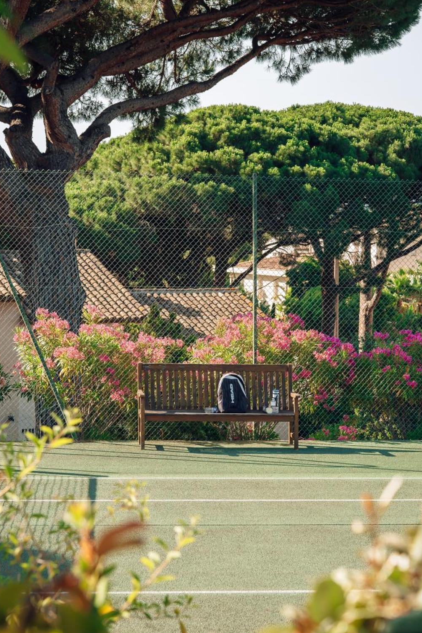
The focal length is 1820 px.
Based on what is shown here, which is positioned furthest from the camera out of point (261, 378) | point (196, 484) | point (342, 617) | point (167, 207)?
point (167, 207)

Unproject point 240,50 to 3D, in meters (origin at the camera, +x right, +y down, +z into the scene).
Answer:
(0.50, -4.50, 30.75)

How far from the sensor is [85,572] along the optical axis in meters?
2.34

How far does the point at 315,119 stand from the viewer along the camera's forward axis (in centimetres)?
6270

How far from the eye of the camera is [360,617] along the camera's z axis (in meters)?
1.94

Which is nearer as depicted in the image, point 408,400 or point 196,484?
point 196,484

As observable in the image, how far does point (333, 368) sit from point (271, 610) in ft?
37.4

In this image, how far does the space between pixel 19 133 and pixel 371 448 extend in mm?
9825

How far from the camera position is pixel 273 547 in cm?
1156

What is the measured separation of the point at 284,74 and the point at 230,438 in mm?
11905

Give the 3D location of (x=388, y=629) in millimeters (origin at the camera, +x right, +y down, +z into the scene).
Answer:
(177, 311, 1809)

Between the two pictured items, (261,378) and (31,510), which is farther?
(261,378)

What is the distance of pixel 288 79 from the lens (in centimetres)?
3080

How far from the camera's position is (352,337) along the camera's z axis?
4256cm

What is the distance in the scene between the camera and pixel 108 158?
60.3 metres

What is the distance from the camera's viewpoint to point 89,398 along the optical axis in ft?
63.9

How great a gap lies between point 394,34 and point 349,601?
88.7 ft

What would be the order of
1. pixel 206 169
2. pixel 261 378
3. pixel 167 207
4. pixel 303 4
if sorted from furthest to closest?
pixel 206 169 > pixel 167 207 > pixel 303 4 > pixel 261 378

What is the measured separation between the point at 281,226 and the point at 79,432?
77.9 ft

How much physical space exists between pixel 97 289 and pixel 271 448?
23134 millimetres

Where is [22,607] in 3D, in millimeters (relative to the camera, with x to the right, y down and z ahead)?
(-214, 331, 2066)

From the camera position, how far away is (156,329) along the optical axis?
24385 mm

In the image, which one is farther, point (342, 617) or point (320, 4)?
point (320, 4)
